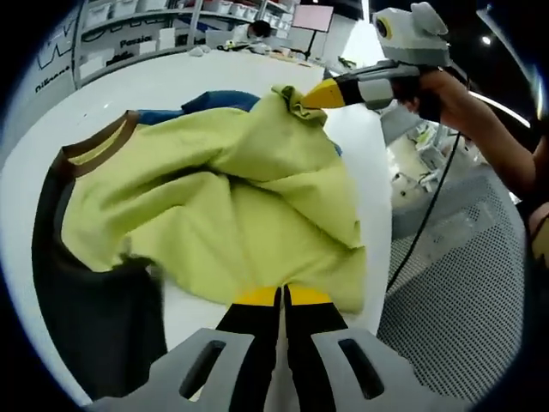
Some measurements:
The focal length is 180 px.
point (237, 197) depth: 15 cm
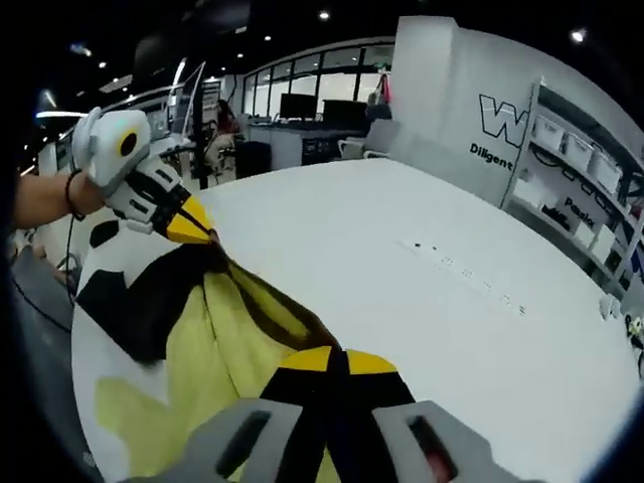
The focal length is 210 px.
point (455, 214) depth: 50 cm
